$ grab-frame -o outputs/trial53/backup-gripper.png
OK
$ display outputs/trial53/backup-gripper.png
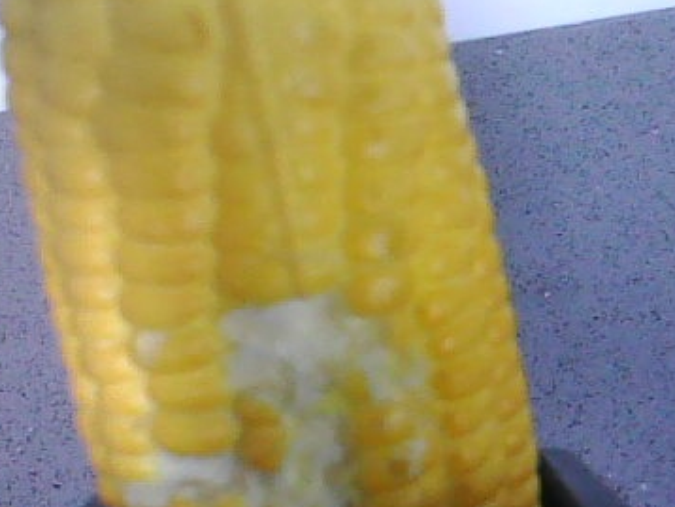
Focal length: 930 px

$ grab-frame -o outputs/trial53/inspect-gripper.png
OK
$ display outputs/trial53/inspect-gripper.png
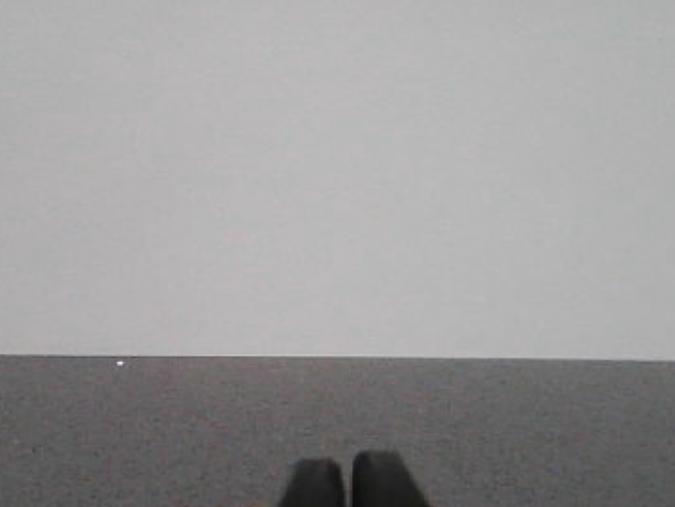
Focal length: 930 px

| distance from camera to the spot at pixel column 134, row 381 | 61.2 centimetres |
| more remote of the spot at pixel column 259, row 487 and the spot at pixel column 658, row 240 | The spot at pixel column 658, row 240 |
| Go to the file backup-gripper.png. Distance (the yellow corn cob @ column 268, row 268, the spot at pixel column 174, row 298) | 0.9 centimetres |
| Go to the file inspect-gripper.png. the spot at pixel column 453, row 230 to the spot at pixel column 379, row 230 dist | 5.3 centimetres |
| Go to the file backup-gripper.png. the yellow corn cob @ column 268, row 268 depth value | 8.7 centimetres |
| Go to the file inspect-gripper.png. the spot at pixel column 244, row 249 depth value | 66.1 centimetres |
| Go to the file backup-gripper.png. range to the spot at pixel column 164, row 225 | 8.5 centimetres |
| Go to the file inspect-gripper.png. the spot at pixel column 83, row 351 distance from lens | 67.1 centimetres |
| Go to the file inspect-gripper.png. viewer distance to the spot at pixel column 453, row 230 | 66.5 centimetres |
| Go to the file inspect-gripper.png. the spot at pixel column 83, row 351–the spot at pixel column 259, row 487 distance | 25.4 centimetres |
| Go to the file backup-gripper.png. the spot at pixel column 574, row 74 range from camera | 50.6 centimetres |
